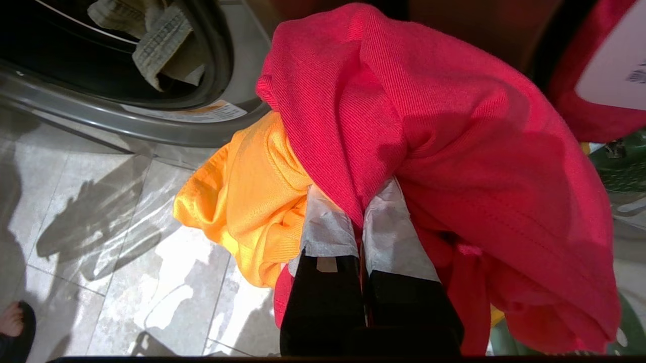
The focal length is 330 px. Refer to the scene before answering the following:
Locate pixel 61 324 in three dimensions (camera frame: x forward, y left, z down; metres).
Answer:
(0.884, 0.709, 0.397)

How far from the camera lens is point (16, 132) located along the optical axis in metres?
1.126

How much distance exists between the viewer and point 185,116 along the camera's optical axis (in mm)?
513

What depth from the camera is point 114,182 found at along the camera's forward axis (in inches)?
37.58

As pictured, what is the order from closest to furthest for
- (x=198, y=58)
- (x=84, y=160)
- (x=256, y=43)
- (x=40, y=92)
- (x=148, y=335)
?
(x=256, y=43) → (x=198, y=58) → (x=40, y=92) → (x=148, y=335) → (x=84, y=160)

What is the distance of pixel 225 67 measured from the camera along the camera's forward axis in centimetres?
34.9

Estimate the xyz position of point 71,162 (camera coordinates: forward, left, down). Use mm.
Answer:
(1025, 790, -55)

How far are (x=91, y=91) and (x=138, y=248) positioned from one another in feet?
1.683

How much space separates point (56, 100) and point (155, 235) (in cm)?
43.4

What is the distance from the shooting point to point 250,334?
72.4 cm

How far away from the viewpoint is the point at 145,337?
0.799 m

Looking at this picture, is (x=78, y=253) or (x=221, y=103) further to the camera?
(x=78, y=253)

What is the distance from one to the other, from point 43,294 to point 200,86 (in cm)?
93.3

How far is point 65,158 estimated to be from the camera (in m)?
1.038

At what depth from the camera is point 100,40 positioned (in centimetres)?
51.4

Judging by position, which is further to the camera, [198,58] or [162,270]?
[162,270]

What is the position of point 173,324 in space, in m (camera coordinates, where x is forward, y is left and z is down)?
(0.786, 0.360, 0.350)

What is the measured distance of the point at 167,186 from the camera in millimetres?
896

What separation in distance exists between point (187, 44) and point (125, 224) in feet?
2.321

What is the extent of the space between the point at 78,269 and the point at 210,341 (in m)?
0.473

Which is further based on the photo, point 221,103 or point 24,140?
point 24,140

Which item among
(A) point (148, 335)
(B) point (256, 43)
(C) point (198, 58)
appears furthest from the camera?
(A) point (148, 335)

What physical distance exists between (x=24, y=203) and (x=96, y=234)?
1.109 feet
